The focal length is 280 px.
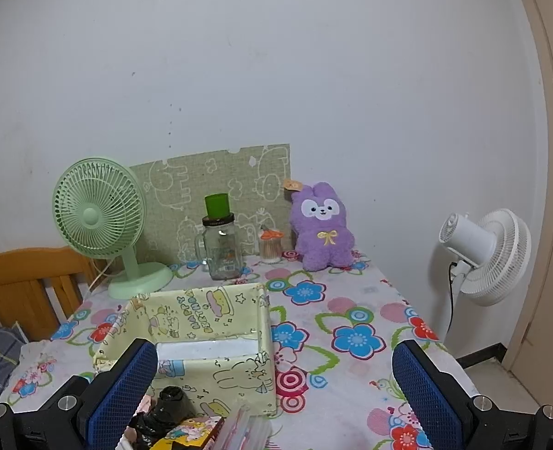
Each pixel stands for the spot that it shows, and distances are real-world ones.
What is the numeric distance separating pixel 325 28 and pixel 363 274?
2.122 feet

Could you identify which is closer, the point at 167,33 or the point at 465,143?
the point at 167,33

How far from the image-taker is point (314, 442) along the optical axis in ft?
0.751

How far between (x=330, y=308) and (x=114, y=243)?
44.7 centimetres

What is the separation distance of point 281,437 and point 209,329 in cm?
20.1

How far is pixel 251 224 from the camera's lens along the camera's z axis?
0.758 metres

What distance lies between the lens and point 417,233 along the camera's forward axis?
31.73 inches

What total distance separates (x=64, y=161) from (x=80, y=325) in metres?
0.488

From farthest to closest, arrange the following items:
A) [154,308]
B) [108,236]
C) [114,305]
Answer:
[114,305], [108,236], [154,308]

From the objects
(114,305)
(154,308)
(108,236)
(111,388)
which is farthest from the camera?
(114,305)

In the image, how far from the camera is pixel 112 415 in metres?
0.061

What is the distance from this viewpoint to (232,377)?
0.814 ft

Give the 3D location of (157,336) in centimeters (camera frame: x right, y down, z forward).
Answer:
(-18.9, 17.1, 39.4)

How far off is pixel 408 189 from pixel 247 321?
0.622 metres

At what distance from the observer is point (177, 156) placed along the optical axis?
69.2 cm

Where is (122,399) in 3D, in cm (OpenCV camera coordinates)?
(-5.1, 5.5, 7.0)

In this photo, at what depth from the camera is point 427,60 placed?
2.181 ft

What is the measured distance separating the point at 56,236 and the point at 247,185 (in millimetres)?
628

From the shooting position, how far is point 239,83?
657mm

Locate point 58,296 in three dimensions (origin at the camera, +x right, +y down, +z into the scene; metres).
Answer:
(-0.729, 0.209, 0.715)

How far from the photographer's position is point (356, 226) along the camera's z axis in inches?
30.88

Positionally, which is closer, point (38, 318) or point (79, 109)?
point (79, 109)

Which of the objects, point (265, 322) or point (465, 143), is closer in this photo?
point (265, 322)
